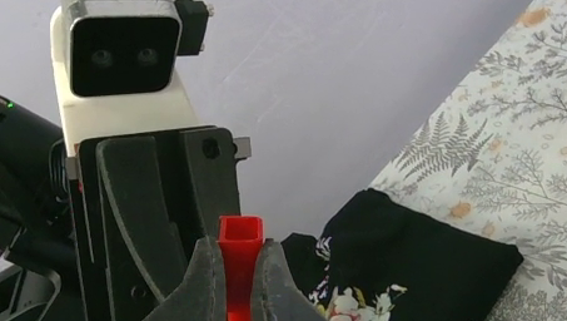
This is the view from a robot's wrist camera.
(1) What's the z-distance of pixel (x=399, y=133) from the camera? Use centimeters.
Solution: The depth is 74.6 cm.
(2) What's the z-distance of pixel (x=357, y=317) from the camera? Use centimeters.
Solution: The depth is 50.2 cm.
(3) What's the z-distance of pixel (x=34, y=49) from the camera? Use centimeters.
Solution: The depth is 56.9 cm.
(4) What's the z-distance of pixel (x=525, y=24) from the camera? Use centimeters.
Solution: The depth is 67.2 cm.
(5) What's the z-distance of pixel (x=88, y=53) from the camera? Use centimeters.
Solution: The depth is 20.4 cm.
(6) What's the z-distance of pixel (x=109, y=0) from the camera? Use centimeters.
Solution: The depth is 20.1 cm.
